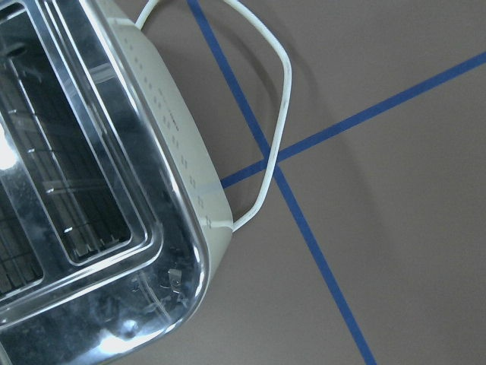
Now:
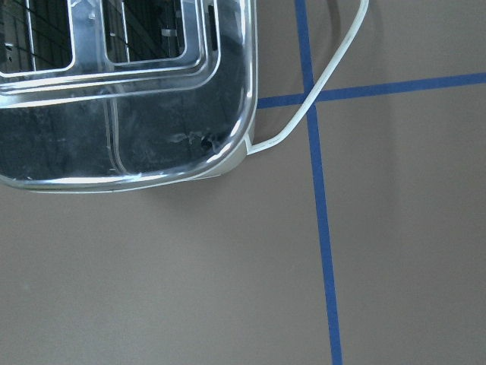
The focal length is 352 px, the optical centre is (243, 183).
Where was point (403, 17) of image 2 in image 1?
[329, 60]
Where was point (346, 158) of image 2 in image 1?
[323, 203]
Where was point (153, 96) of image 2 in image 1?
[119, 280]
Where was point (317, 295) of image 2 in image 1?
[341, 335]
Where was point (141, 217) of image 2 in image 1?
hidden
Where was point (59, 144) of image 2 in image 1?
[57, 344]
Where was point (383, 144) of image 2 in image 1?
[352, 178]
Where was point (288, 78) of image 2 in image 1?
[246, 150]
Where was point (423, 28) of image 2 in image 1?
[350, 63]
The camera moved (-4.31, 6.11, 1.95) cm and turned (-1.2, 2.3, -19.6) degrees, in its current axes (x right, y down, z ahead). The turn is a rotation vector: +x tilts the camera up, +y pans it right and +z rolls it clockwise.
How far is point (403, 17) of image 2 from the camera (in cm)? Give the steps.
Match in image 1: (329, 60)
Lens distortion: small
Without the rotation = (329, 60) rotated by (1.2, -2.3, 19.6) degrees = (352, 87)
Shift in y = 87 - 17 = 70 px
Pixels from centre = 87 - 183 = -96 px
Depth = (focal length · move down - pixels from centre · move ahead) / shift = (352 · 6.11 - (-96) · 1.95) / 70 = (2150.72 - (-187.2)) / 70 = 2337.92 / 70 = 33.4 cm
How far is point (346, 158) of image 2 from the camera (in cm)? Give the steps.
Match in image 1: (323, 203)
Lens distortion: small
Without the rotation = (323, 203) rotated by (1.2, -2.3, 19.6) degrees = (298, 219)
Shift in y = 219 - 158 = 61 px
Pixels from centre = 219 - 183 = 36 px
Depth = (focal length · move down - pixels from centre · move ahead) / shift = (352 · 6.11 - 36 · 1.95) / 61 = (2150.72 - 70.2) / 61 = 2080.52 / 61 = 34.1 cm
